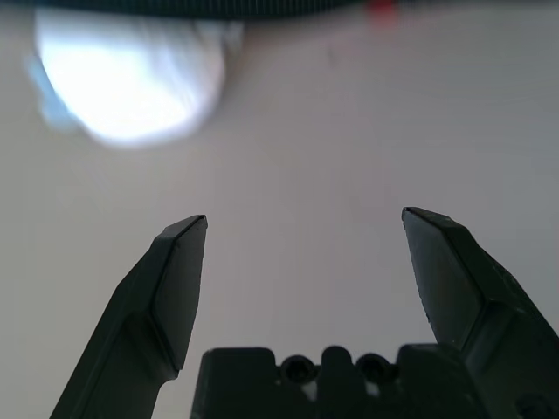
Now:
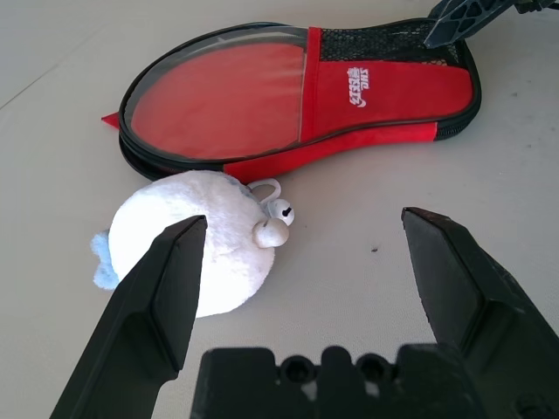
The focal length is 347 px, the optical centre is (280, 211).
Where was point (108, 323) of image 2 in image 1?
on the gripper
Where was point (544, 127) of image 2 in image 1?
out of view
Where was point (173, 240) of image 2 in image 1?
on the gripper
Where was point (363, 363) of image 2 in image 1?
on the gripper
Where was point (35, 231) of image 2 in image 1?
out of view
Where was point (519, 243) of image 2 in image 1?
[490, 36]
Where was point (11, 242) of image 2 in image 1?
out of view
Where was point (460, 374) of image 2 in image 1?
on the gripper
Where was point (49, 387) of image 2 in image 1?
[18, 217]
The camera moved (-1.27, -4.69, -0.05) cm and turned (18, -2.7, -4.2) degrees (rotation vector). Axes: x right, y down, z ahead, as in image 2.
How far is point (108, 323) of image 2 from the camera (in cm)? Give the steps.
Same point in image 1: it moves with the camera, so can't triangulate
Estimated depth ≈ 7.3 cm
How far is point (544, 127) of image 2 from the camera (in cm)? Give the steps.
Same point in image 1: out of view, so can't triangulate
Estimated depth ≈ 25.7 cm
